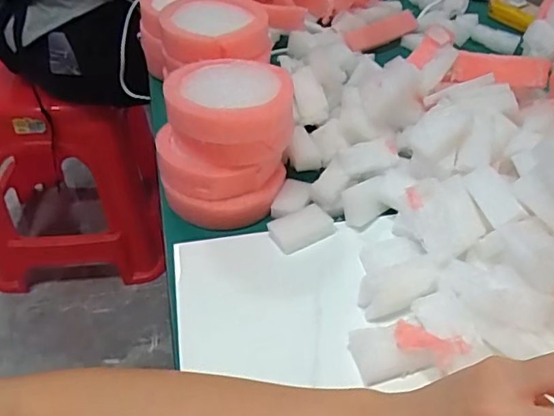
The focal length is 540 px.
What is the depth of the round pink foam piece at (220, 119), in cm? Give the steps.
Endpoints: (166, 113), (293, 113)
Actual size ≈ 10.3 cm
Apparent size = 293 − 166 = 127 px
Distance from the camera = focal length × actual size ÷ apparent size = 540 × 10.3 ÷ 127 = 43.8 cm
